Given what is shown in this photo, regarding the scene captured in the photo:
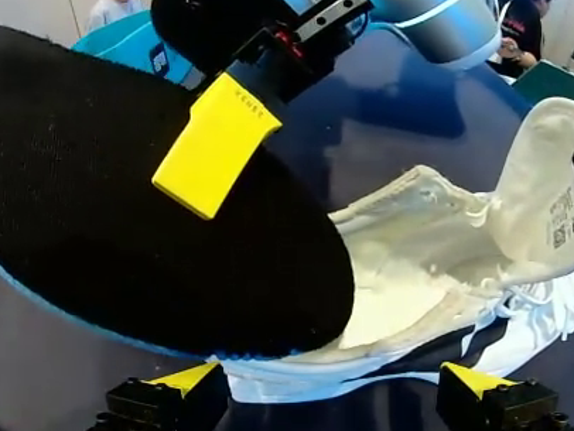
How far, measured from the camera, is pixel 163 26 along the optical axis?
0.133 meters

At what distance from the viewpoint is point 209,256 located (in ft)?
0.248

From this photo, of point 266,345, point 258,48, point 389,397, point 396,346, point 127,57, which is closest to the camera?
point 266,345

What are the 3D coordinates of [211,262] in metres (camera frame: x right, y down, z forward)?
(-0.020, 0.012, 0.075)

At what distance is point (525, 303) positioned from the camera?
12.0 cm

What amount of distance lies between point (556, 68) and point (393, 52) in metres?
0.485

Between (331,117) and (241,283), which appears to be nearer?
(241,283)

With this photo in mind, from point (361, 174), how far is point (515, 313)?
20.8 cm

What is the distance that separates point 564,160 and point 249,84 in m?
0.125

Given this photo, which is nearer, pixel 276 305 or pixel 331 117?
pixel 276 305

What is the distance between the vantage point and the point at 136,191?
0.229 feet

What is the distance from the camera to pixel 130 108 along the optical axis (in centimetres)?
7.7

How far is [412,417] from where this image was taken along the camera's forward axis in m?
0.149

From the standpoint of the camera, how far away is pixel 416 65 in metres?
0.477

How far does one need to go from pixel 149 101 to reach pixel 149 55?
1.214 feet

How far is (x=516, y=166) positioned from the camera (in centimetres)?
10.5

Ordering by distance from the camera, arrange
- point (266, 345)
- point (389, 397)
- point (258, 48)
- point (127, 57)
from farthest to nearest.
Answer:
point (127, 57), point (389, 397), point (258, 48), point (266, 345)

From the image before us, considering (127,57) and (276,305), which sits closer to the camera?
(276,305)

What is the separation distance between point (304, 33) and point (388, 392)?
0.702 feet

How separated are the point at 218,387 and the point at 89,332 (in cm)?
19.0

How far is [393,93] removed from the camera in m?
0.399

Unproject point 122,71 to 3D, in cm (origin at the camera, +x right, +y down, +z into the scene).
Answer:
(-5.5, -4.8, 7.9)

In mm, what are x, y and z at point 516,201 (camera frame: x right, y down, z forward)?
(108, -10, 112)
